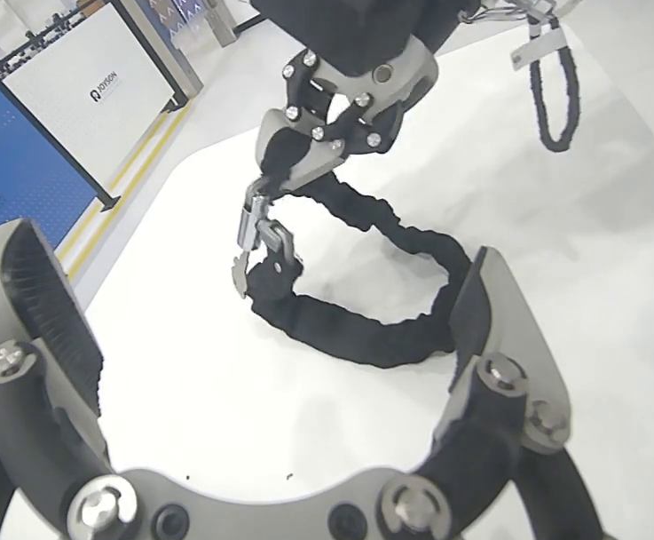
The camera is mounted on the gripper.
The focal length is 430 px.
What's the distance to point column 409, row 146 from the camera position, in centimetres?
44.7 centimetres
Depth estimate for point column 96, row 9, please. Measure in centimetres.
288.2 centimetres
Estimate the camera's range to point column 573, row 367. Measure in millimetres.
251 millimetres
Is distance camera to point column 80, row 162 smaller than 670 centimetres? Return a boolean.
True
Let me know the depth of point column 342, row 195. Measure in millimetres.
308 millimetres
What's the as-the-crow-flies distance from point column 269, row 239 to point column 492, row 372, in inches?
8.1 inches
